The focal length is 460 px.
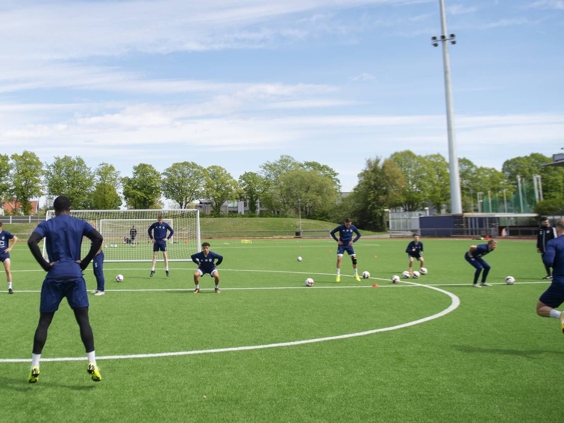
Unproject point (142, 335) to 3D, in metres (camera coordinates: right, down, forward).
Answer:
(-2.36, 2.09, 7.65)

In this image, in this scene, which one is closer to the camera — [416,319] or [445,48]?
[416,319]

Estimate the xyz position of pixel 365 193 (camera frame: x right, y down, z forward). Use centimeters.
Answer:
(1368, -297, 7535)

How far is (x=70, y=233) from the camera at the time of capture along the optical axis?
5451 mm

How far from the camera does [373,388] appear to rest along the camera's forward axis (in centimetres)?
510

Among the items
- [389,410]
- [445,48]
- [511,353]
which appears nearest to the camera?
[389,410]

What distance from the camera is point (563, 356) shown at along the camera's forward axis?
6.31 m

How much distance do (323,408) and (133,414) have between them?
6.13ft

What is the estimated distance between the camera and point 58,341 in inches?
284

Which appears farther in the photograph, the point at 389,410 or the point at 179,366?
the point at 179,366

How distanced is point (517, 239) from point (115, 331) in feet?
138

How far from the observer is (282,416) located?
4.39m

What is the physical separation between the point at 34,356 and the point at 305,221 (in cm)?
6842

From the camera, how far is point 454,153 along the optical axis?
4568 cm

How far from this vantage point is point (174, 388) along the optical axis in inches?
202

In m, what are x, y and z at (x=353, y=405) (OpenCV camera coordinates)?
(0.72, 1.96, 4.64)

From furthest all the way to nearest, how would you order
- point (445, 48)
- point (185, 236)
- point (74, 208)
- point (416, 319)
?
point (74, 208), point (445, 48), point (185, 236), point (416, 319)

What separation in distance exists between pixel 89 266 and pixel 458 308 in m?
15.5

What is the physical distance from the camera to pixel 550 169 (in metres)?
80.5

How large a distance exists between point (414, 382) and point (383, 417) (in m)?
1.12

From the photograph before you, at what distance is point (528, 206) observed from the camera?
61.8 metres

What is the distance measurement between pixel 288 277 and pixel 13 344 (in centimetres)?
972

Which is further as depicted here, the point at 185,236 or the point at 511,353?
the point at 185,236
